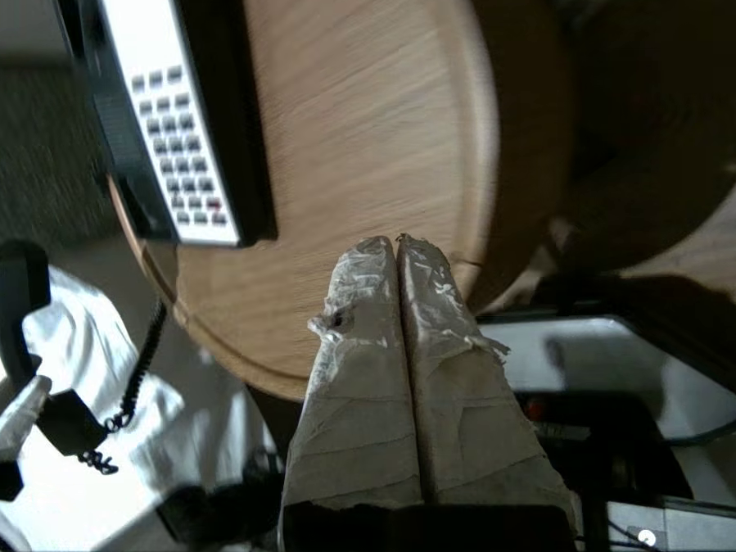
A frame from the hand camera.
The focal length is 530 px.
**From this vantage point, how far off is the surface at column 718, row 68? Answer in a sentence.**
I'd estimate 756 millimetres.

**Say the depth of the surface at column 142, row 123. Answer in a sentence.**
The depth is 372 millimetres.

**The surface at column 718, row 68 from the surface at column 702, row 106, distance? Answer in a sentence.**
My estimate is 51 millimetres.

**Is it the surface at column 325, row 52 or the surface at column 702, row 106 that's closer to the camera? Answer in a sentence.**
It's the surface at column 325, row 52.

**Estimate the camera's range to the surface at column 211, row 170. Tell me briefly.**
About 352 millimetres from the camera.

